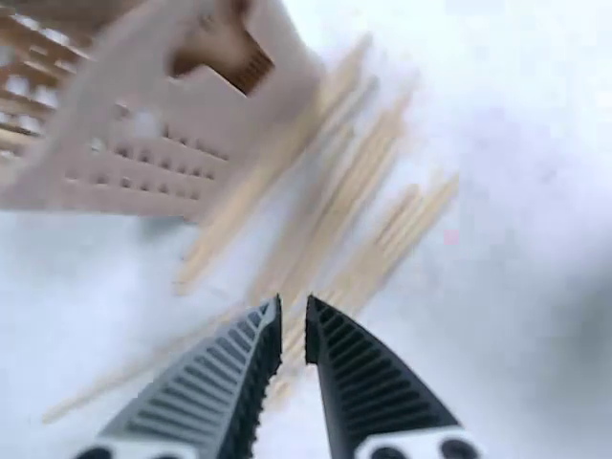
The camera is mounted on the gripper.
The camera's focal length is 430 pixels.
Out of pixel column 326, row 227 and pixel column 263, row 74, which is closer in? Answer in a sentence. In the comparison between pixel column 326, row 227 and pixel column 263, row 74, the closer to the camera is pixel column 263, row 74.
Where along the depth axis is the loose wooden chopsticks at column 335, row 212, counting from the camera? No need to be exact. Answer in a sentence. By my estimate, the loose wooden chopsticks at column 335, row 212 are 10 inches from the camera.
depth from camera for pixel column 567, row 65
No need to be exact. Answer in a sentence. The camera sees pixel column 567, row 65 at a depth of 9 inches.
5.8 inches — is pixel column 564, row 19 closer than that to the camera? nope
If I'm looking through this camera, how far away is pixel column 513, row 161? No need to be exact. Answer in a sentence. Relative to the camera, pixel column 513, row 161 sits at a depth of 10 inches.
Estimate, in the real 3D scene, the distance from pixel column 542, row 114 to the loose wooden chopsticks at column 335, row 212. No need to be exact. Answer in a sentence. The vector from pixel column 542, row 114 to the loose wooden chopsticks at column 335, row 212 has a length of 5 inches.
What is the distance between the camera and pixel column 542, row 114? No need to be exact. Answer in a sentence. The camera is separated from pixel column 542, row 114 by 9 inches.
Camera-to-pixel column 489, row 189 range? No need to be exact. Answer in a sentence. From the viewpoint of this photo, pixel column 489, row 189 is 10 inches away.
